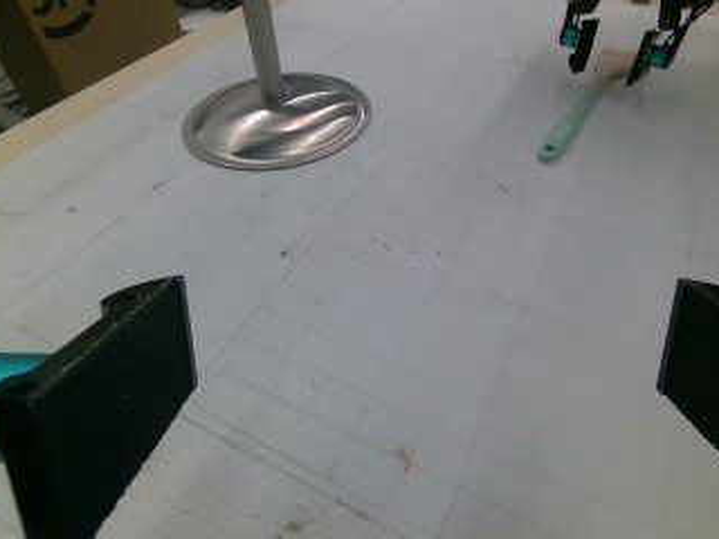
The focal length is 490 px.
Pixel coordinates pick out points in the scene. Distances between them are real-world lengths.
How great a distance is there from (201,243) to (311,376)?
11.9 centimetres

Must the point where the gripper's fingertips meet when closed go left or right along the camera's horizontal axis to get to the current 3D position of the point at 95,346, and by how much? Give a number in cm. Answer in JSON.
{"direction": "left", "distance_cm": 5.1}

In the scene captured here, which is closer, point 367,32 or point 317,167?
point 317,167

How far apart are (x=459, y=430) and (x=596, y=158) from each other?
228mm

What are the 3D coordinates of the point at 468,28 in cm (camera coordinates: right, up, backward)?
(11.3, 25.1, -50.0)

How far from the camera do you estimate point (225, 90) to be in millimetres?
416

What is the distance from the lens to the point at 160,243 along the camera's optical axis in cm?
29.7

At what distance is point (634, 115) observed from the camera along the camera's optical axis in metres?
0.366

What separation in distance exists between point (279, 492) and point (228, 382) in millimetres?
58

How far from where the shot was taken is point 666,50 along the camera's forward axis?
1.188 ft

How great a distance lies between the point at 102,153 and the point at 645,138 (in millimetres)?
402

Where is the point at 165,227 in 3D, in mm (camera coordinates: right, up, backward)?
(-120, 26, -307)

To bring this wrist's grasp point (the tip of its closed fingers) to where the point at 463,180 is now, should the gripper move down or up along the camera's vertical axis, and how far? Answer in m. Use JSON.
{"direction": "up", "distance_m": 0.067}

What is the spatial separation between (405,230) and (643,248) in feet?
0.446

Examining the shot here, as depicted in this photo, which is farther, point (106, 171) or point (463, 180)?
point (106, 171)

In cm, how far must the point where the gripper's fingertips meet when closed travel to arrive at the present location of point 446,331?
13.2

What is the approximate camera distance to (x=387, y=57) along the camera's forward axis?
0.460 metres

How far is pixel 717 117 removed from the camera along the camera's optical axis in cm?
35.8

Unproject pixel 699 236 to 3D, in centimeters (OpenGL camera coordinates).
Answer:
(19.7, 1.9, -27.3)

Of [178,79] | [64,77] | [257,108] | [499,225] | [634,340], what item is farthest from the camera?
[64,77]

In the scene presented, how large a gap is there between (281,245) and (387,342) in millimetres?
93

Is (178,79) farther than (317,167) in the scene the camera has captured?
Yes

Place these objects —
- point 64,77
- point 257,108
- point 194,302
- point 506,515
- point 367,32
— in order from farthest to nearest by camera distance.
1. point 64,77
2. point 367,32
3. point 257,108
4. point 194,302
5. point 506,515

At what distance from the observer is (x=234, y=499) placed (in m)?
0.191

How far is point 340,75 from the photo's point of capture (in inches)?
17.34

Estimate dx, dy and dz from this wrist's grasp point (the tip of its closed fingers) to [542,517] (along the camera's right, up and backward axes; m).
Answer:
(0.054, -0.085, -0.065)

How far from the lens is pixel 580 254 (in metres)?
0.269
